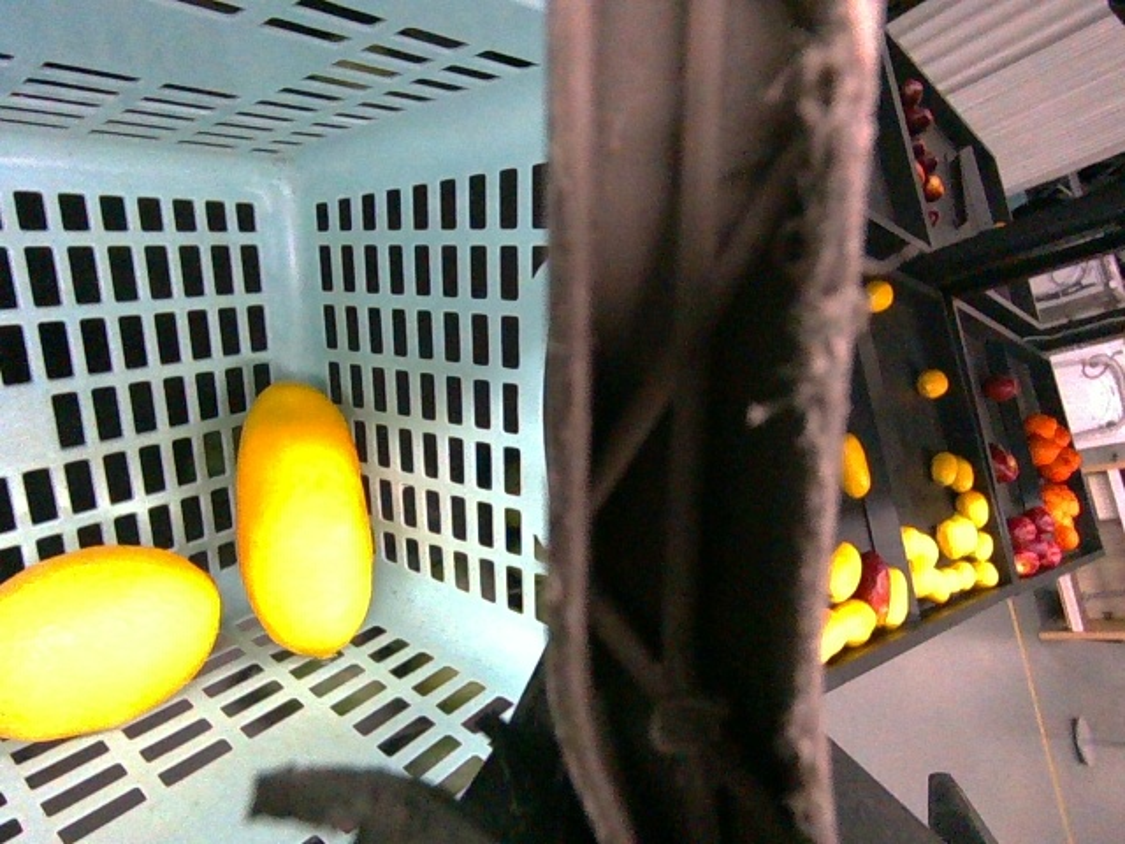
max dimension of the mango: 11.3 centimeters.
closest between the mango and the lemon: The lemon.
point-to-point distance the lemon near (97,639)–the mango near (303,517): 7.7 centimeters.
gripper opening for the mango: 5.2 centimeters.
